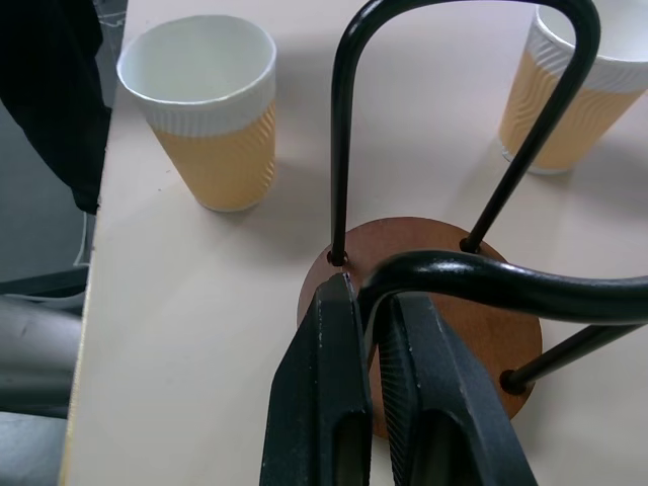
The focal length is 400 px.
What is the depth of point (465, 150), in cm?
27.6
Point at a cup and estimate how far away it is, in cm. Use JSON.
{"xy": [198, 73], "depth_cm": 22.4}
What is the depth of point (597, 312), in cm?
5.8
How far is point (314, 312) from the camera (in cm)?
7.5
